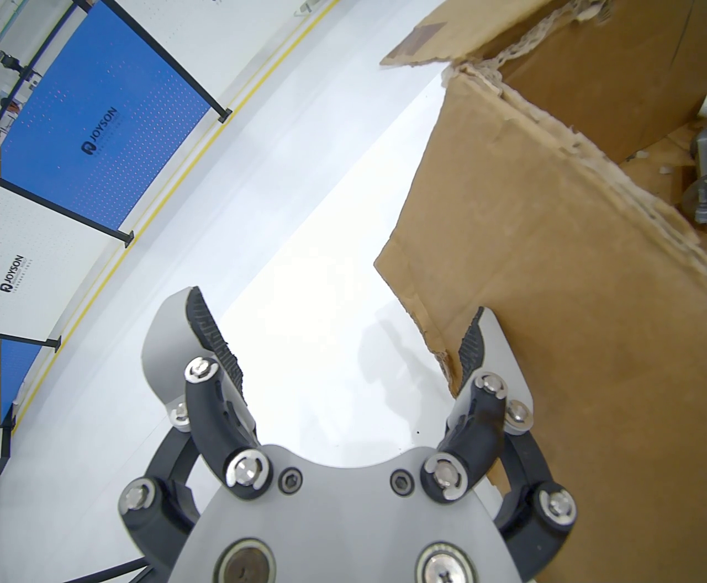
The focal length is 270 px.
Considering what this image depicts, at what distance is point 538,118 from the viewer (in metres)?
0.08

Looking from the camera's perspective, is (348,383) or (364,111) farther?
(364,111)

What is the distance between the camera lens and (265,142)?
175.8 cm

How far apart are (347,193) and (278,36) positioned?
108.03 inches

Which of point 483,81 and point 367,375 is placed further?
point 367,375

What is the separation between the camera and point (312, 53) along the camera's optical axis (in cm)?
187.9

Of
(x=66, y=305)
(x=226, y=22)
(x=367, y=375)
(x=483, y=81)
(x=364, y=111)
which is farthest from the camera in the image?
(x=66, y=305)

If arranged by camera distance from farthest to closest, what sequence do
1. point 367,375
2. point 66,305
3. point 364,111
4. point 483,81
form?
point 66,305, point 364,111, point 367,375, point 483,81

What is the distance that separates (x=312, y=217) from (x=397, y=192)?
0.375 ft

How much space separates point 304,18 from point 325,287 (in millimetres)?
2988

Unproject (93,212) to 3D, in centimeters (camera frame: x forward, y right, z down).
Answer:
(206.8, -206.2, -70.4)

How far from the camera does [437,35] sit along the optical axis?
138mm

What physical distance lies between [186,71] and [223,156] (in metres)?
0.73

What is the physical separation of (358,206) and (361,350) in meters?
0.17

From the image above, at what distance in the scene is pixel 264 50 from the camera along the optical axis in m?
2.09

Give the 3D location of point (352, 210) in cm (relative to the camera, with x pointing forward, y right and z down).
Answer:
(32.3, 1.2, -10.6)

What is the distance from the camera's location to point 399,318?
253 millimetres

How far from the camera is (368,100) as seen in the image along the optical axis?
1.42m

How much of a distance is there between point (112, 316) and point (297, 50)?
2.58 meters

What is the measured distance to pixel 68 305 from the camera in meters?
2.38

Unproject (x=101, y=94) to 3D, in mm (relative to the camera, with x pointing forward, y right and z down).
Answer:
(1695, -1711, -1440)

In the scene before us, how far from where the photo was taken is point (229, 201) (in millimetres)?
1739

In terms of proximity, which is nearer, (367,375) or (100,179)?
(367,375)
